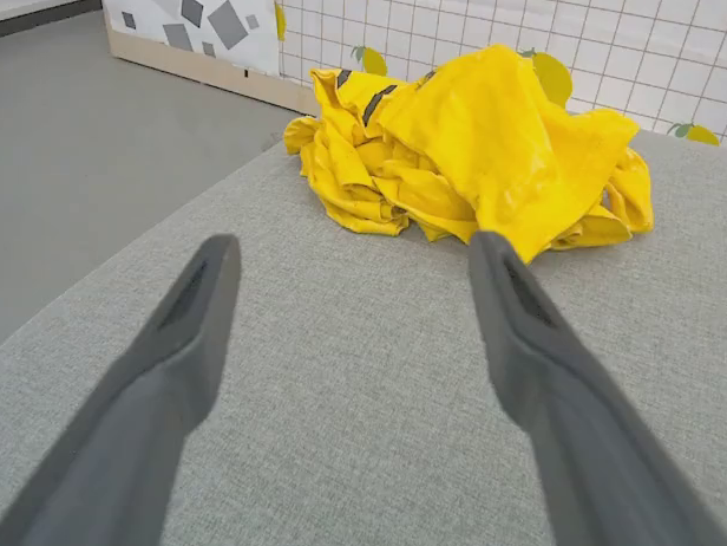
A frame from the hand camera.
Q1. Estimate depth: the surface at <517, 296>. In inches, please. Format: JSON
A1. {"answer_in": 3.7}

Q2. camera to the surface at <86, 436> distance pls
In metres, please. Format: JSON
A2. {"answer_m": 0.067}

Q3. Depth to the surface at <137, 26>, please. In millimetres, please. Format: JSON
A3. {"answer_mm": 1370}

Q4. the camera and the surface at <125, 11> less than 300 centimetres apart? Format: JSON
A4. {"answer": true}

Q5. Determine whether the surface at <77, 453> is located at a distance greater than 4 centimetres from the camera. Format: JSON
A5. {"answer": true}

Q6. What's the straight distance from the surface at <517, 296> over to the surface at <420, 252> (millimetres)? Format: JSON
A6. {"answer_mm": 241}

